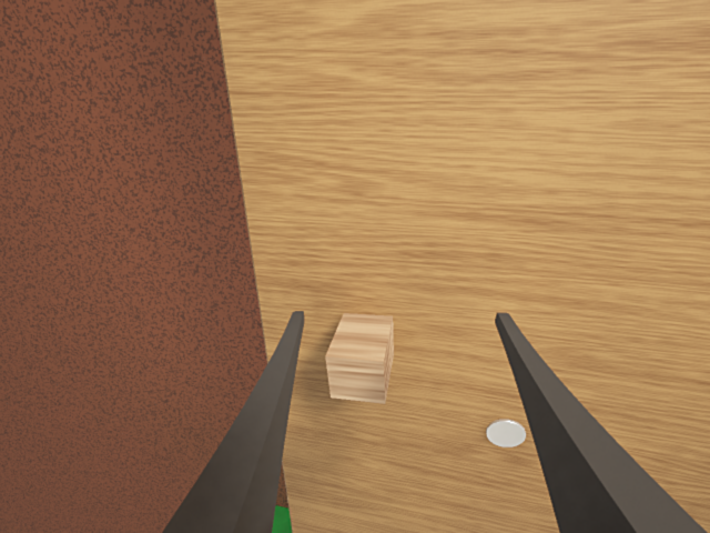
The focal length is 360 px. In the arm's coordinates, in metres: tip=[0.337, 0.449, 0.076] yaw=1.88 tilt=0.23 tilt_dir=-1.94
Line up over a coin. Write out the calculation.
Coin: pixel (506, 433)
Spot straight below the gripper: (413, 233)
Gap right in the picture ≈ 0.064 m
Gap up in the picture ≈ -0.126 m
Picture right, in the arm's axes = (cos(yaw), sin(yaw)) = (cos(1.88), sin(1.88)) = (-0.304, 0.953)
Picture up, in the arm's axes = (-sin(yaw), cos(yaw)) = (-0.953, -0.304)
Move = gap right × picture right + gap up × picture up = 0.064 × (-0.304, 0.953) + (-0.126) × (-0.953, -0.304) = (0.101, 0.099) m
Goal = tip + move = (0.337, 0.449) + (0.101, 0.099) = (0.438, 0.548) m
Length of the move = √(0.101² + 0.099²) = 0.141 m
Lined up before the move (within 0.02 m)? 0.141 ≥ 0.02, so no
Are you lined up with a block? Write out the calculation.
Block: pixel (361, 358)
Spot straight below the gripper: (413, 233)
Gap right in the picture ≈ -0.019 m
Gap up in the picture ≈ -0.051 m
Picture right, in the arm's axes = (cos(yaw), sin(yaw)) = (cos(1.88), sin(1.88)) = (-0.304, 0.953)
Picture up, in the arm's axes = (-sin(yaw), cos(yaw)) = (-0.953, -0.304)
Move = gap right × picture right + gap up × picture up = -0.019 × (-0.304, 0.953) + (-0.051) × (-0.953, -0.304) = (0.054, -0.003) m
Goal = tip + move = (0.337, 0.449) + (0.054, -0.003) = (0.391, 0.446) m
Length of the move = √(0.054² + (-0.003)²) = 0.054 m
Lined up (within 0.02 m)? 0.054 ≥ 0.02, so no
